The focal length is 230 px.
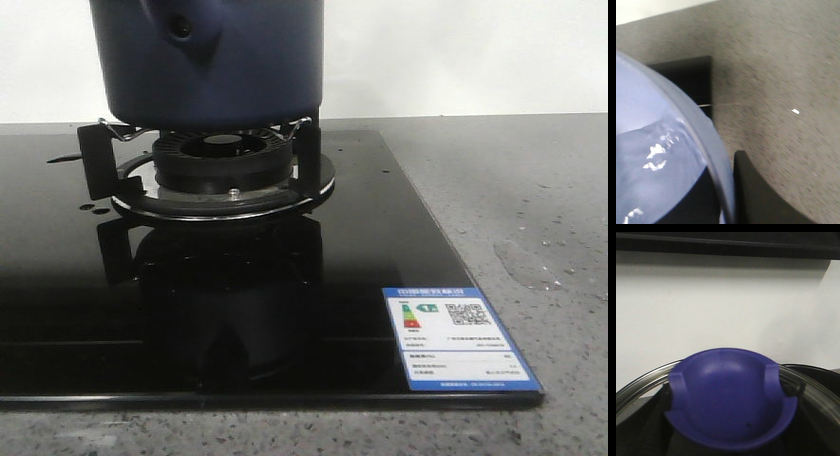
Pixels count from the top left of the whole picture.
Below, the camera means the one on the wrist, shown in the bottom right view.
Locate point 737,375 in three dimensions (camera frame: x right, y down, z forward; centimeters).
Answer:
(0.5, 1.7, 12.4)

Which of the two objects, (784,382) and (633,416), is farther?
(784,382)

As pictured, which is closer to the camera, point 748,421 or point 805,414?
point 805,414

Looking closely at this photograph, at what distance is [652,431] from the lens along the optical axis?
0.072 m

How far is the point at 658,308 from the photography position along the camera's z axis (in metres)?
0.455

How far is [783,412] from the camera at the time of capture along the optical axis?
0.317 ft

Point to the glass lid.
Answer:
[622,395]

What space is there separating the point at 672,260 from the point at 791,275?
25.9cm

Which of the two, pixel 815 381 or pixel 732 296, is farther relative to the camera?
pixel 732 296

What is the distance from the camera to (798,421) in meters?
0.082

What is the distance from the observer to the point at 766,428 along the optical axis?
96mm

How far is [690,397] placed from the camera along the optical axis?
0.351ft

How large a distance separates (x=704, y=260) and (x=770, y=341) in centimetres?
24.1

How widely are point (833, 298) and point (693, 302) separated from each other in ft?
1.122

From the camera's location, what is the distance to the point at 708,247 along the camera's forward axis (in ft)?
1.234

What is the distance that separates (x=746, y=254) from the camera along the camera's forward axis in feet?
1.320

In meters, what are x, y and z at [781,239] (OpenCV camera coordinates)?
(0.099, -0.193, 0.421)

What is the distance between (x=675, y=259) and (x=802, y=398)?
0.405 meters
